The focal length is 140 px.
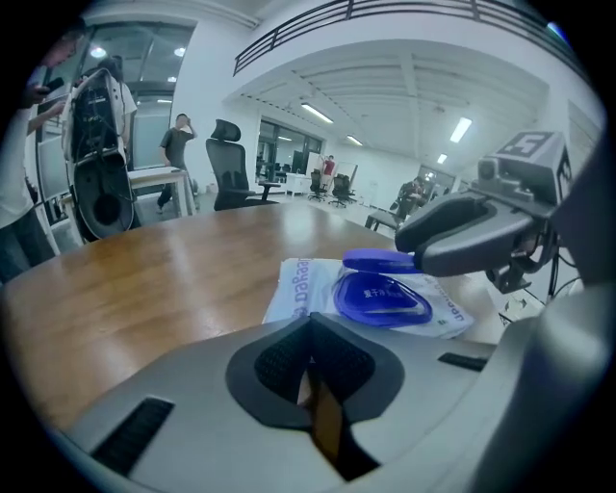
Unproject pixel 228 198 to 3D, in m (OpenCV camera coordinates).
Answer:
(-0.589, -0.329, 0.952)

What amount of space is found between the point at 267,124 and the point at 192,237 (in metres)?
5.083

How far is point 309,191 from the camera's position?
5.422m

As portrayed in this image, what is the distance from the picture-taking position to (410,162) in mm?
4481

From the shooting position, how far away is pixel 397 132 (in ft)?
9.967

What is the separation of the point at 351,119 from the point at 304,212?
4.492m

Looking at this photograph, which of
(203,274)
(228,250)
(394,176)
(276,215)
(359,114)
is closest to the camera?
(203,274)

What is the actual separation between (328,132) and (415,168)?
3604mm

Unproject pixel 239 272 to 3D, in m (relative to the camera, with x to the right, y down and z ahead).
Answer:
(-0.084, 0.035, 0.161)

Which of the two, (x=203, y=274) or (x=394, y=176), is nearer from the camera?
(x=203, y=274)

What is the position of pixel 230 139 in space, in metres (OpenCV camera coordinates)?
(-0.710, -0.943, 1.040)

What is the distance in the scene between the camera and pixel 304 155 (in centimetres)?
496.1

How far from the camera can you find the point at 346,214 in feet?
14.017

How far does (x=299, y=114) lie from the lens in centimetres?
357.8

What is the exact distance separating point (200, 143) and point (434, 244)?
164.41 inches

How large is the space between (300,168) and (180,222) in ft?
18.670

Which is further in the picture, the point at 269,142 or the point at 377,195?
the point at 377,195

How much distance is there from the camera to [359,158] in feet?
17.316

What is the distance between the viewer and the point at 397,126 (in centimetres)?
270.0

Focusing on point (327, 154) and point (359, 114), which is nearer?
point (359, 114)

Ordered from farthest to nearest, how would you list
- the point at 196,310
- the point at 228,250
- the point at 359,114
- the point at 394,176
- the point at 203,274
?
the point at 394,176
the point at 359,114
the point at 228,250
the point at 203,274
the point at 196,310

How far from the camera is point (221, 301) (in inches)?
4.86

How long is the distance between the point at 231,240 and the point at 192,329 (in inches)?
5.83
